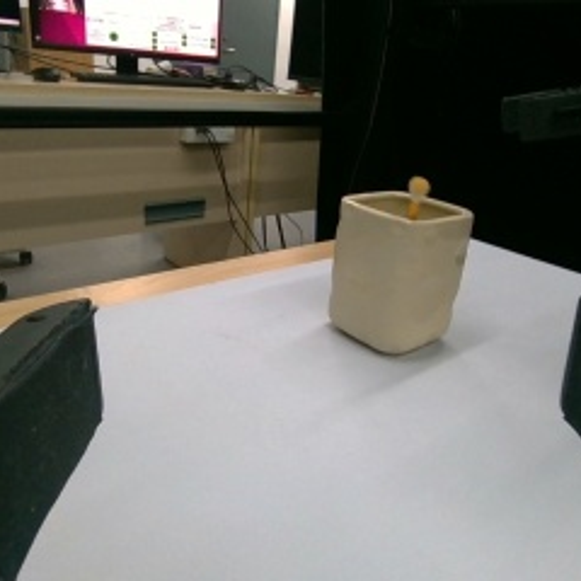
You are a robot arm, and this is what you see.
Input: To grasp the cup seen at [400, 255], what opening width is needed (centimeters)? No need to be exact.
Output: Maybe 10 cm.
